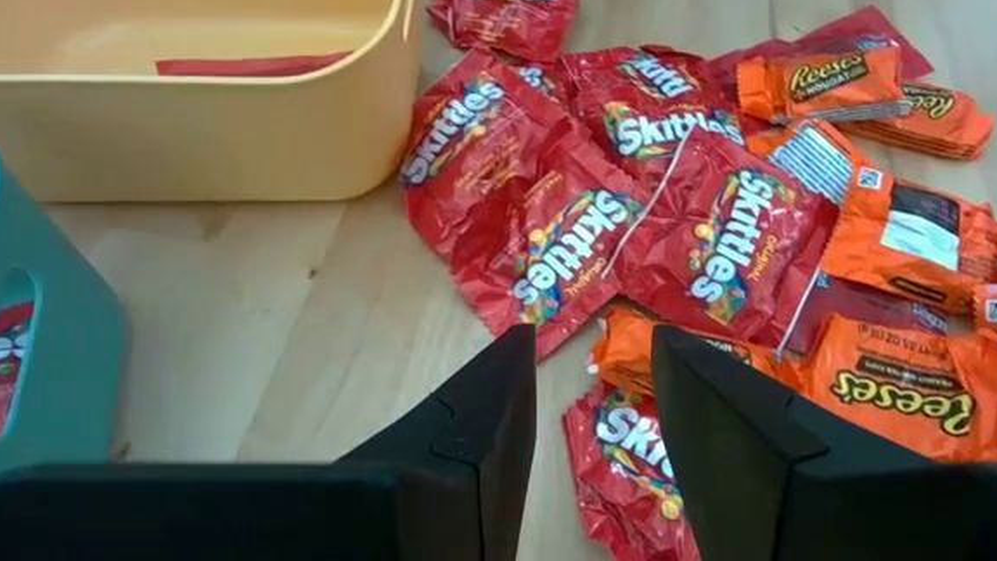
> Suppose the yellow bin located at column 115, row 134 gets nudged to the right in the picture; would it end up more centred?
Yes
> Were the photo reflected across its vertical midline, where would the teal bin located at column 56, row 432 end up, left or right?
Right
